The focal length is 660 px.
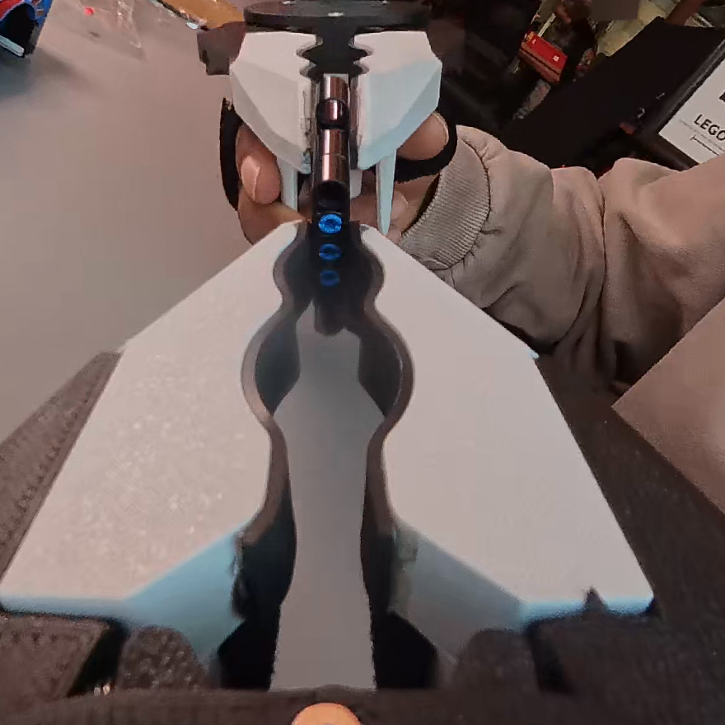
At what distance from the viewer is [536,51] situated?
4.572 meters

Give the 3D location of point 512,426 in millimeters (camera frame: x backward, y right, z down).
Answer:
(-86, 19, 7)

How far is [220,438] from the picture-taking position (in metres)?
0.083

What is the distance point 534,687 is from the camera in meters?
0.062

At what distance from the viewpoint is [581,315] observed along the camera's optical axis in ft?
1.421

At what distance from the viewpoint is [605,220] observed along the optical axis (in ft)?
1.394

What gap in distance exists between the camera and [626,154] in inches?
51.86

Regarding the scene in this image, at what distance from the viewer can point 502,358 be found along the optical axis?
9.7 cm

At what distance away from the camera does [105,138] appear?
352 mm

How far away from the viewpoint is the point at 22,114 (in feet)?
1.059

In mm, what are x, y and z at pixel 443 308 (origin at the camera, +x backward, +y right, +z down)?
(-106, 13, -10)

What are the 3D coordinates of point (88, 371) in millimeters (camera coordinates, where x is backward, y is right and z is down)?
(-92, -39, 0)

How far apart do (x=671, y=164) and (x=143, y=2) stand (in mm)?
601
